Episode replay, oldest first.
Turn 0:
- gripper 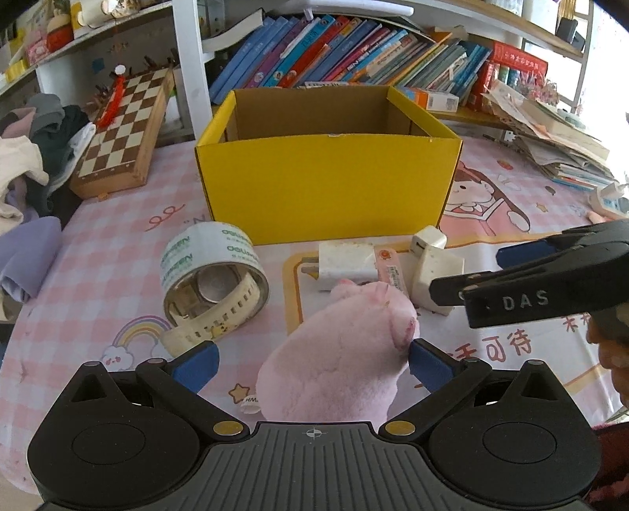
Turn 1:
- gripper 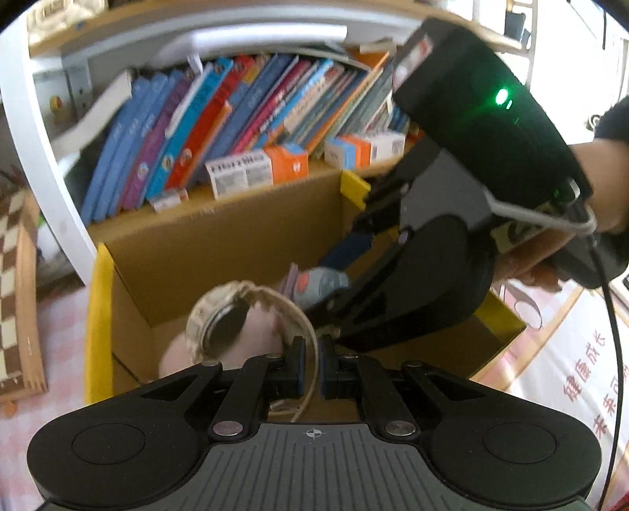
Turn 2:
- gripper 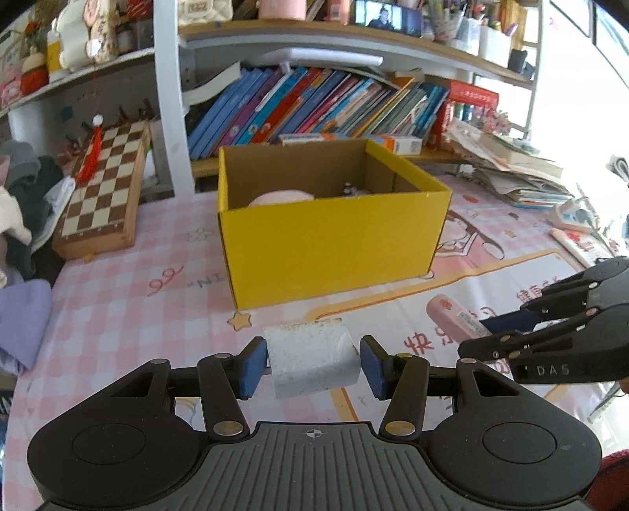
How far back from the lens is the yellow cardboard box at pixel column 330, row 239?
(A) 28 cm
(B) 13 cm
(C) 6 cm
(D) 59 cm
A
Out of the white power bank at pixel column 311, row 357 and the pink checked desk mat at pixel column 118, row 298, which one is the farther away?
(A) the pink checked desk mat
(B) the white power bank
A
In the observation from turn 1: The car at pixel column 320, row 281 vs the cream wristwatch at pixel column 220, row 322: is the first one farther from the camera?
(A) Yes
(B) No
A
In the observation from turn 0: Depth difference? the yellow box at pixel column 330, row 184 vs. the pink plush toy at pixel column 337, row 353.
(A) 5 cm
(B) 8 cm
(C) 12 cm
C
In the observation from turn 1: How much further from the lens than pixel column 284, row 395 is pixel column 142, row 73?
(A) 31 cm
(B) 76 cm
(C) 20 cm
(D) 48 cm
C
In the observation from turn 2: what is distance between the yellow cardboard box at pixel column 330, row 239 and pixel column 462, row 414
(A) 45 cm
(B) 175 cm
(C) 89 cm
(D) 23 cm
D
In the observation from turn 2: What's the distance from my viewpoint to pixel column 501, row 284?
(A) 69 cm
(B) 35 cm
B
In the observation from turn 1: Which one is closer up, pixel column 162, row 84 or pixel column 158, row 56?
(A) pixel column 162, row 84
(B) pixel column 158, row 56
B
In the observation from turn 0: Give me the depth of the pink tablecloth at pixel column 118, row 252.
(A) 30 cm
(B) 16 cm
A
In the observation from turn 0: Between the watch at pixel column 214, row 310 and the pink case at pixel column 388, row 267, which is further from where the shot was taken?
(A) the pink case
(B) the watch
A
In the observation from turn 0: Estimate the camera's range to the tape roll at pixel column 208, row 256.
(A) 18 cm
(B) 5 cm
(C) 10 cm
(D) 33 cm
A
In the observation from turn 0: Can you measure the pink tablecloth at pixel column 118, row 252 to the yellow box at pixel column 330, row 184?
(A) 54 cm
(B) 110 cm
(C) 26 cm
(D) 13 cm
C
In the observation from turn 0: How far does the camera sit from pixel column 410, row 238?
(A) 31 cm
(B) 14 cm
A
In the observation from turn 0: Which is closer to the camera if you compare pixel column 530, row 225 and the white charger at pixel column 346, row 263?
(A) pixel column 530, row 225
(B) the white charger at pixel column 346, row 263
B
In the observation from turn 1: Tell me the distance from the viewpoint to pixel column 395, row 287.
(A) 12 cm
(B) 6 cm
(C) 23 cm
A
